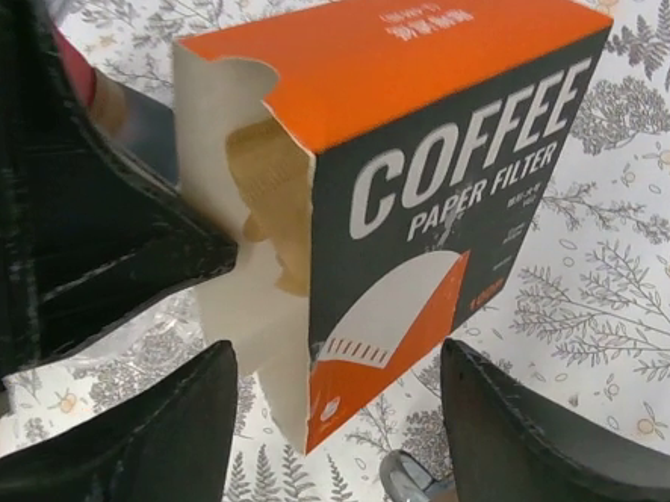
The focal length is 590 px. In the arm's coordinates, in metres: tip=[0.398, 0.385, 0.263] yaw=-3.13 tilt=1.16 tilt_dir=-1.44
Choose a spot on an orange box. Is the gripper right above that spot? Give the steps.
Orange box: pixel (371, 138)
Going straight down, the gripper lands at: (445, 413)
Offset right in the picture ≈ 0.017 m, ignoring height (the point only appears left of the landing spot because of the viewpoint)
Offset up in the picture ≈ 0.047 m
Picture right, in the arm's axes = (cos(yaw), sin(yaw)) = (cos(-3.13), sin(-3.13)) = (-1.000, -0.012)
Picture up, in the arm's axes = (-sin(yaw), cos(yaw)) = (0.012, -1.000)
Move = offset right × picture right + offset up × picture up = 0.017 × (-1.000, -0.012) + 0.047 × (0.012, -1.000) = (-0.016, -0.047) m
New position = tip + move = (0.398, 0.385) + (-0.016, -0.047) = (0.382, 0.338) m
Length of the move = √((-0.016)² + (-0.047)²) = 0.050 m
Lined up (within 0.02 m)? 0.050 ≥ 0.02, so no
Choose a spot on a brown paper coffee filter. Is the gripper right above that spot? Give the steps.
Brown paper coffee filter: pixel (272, 198)
Going straight down, the gripper lands at: (445, 413)
Offset right in the picture ≈ -0.029 m
Offset up in the picture ≈ 0.058 m
Picture right, in the arm's axes = (cos(yaw), sin(yaw)) = (cos(-3.13), sin(-3.13)) = (-1.000, -0.012)
Picture up, in the arm's axes = (-sin(yaw), cos(yaw)) = (0.012, -1.000)
Move = offset right × picture right + offset up × picture up = -0.029 × (-1.000, -0.012) + 0.058 × (0.012, -1.000) = (0.030, -0.058) m
New position = tip + move = (0.398, 0.385) + (0.030, -0.058) = (0.428, 0.327) m
Length of the move = √(0.030² + (-0.058)²) = 0.065 m
Lined up (within 0.02 m)? 0.065 ≥ 0.02, so no
